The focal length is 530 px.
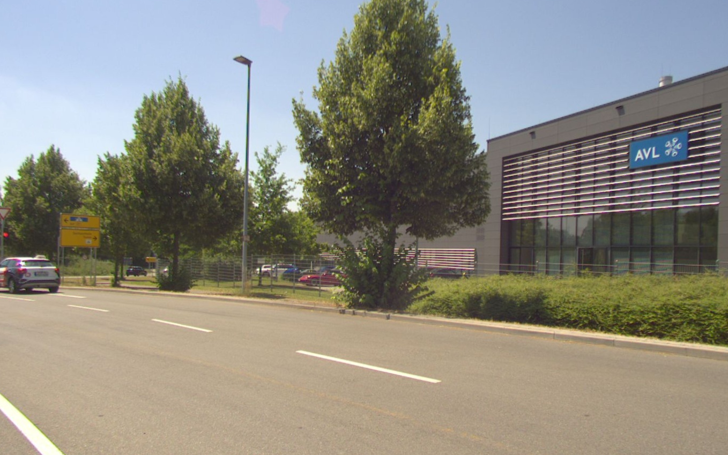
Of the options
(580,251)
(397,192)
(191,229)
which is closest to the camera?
(397,192)

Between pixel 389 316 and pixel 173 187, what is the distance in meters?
16.0

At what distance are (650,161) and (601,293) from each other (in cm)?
1929

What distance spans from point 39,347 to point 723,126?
2869 cm

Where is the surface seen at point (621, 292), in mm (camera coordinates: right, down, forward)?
(6244, 1525, 12905)

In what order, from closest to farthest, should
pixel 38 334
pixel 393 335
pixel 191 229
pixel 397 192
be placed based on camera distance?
pixel 393 335
pixel 38 334
pixel 397 192
pixel 191 229

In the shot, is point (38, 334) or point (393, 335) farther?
point (38, 334)

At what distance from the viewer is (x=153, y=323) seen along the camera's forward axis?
1199 centimetres

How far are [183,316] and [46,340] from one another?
368 cm

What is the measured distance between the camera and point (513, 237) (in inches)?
1643

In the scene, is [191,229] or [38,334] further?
[191,229]

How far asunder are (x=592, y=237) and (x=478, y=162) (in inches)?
925

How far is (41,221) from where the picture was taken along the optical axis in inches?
1768

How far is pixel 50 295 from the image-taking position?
21733mm

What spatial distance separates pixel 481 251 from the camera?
4916cm

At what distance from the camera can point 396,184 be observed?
13918 mm

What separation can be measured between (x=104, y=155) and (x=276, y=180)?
1556 cm

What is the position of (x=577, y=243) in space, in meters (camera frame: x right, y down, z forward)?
(13.89, 0.98, 34.82)

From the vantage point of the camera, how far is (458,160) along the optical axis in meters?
12.9

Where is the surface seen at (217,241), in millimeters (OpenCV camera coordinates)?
(-7143, 661, 26065)

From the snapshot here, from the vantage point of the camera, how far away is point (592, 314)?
1300 cm

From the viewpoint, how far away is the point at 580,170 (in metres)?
35.0

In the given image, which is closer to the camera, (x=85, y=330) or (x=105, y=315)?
(x=85, y=330)
